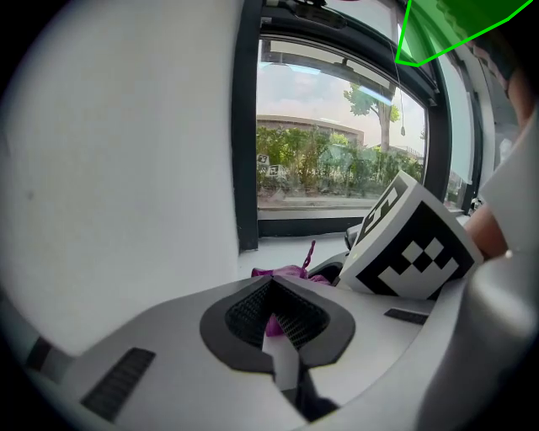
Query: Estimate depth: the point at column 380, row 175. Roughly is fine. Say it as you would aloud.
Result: forty-one centimetres
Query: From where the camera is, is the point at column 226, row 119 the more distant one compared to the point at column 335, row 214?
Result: no
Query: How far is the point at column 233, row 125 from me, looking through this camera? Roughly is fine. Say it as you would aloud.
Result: nineteen centimetres
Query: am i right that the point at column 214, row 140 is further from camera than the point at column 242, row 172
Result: no
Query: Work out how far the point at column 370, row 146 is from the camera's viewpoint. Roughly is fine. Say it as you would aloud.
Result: thirty-six centimetres
